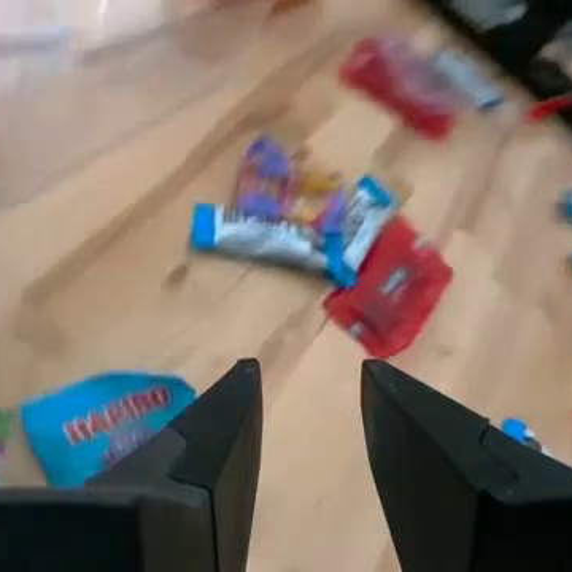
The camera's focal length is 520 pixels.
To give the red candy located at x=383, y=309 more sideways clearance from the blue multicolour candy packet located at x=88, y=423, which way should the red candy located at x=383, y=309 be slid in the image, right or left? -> Right.
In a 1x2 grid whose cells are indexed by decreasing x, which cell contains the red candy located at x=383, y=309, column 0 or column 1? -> Column 0.
